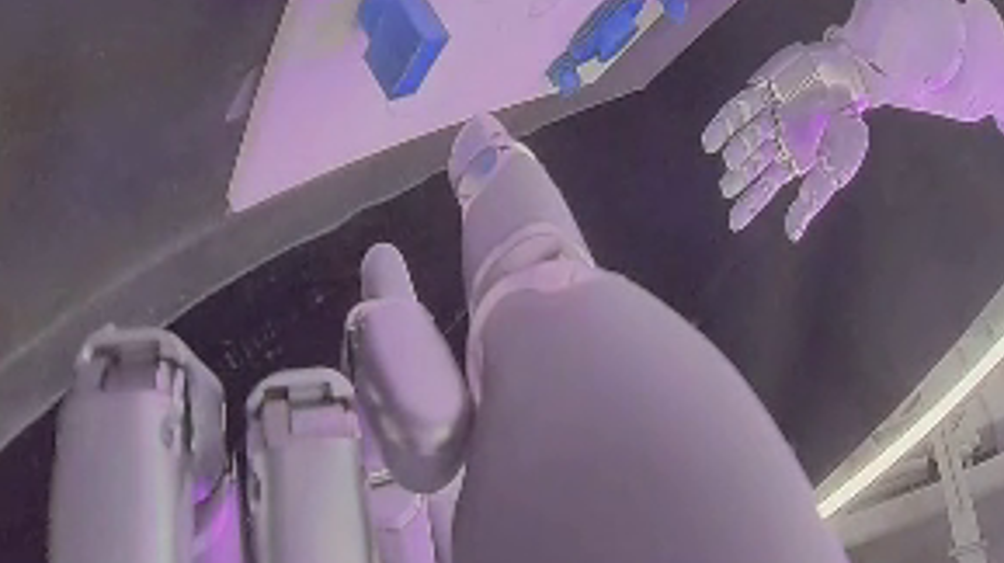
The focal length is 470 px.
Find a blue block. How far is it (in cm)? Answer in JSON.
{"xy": [401, 26], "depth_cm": 11.3}
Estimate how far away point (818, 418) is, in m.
1.271
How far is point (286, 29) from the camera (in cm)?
10.5
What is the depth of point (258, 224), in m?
0.196
